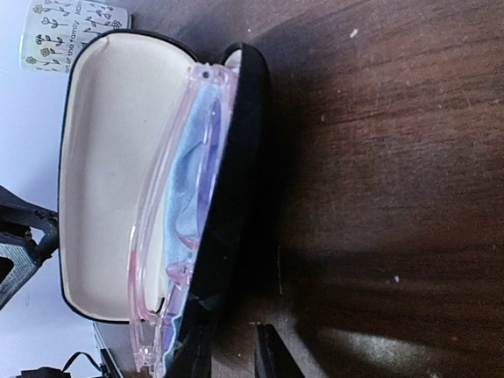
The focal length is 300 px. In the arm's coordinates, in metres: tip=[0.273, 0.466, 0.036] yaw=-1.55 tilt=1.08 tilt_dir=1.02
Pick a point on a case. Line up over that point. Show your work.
Case: at (162, 133)
Going straight down, the gripper lands at: (276, 323)
Offset right in the image ≈ -0.028 m
Offset up in the image ≈ 0.074 m
Image right, in the arm's axes = (cos(yaw), sin(yaw)) = (cos(-1.55), sin(-1.55)) = (0.021, -1.000)
Image up, in the arm's axes = (-sin(yaw), cos(yaw)) = (1.000, 0.021)
Move = offset right × image right + offset up × image up = -0.028 × (0.021, -1.000) + 0.074 × (1.000, 0.021) = (0.073, 0.030) m
New position = tip + move = (0.273, 0.466) + (0.073, 0.030) = (0.346, 0.496) m
Distance to move = √(0.073² + 0.030²) = 0.079 m
Already lined up (within 0.02 m)? 0.079 ≥ 0.02, so no
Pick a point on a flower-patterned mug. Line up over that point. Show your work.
Flower-patterned mug: at (62, 24)
Going straight down, the gripper lands at: (276, 323)
Offset right in the image ≈ -0.199 m
Offset up in the image ≈ 0.226 m
Image right, in the arm's axes = (cos(yaw), sin(yaw)) = (cos(-1.55), sin(-1.55)) = (0.021, -1.000)
Image up, in the arm's axes = (-sin(yaw), cos(yaw)) = (1.000, 0.021)
Move = offset right × image right + offset up × image up = -0.199 × (0.021, -1.000) + 0.226 × (1.000, 0.021) = (0.222, 0.204) m
New position = tip + move = (0.273, 0.466) + (0.222, 0.204) = (0.495, 0.670) m
Distance to move = √(0.222² + 0.204²) = 0.301 m
Already lined up (within 0.02 m)? 0.301 ≥ 0.02, so no
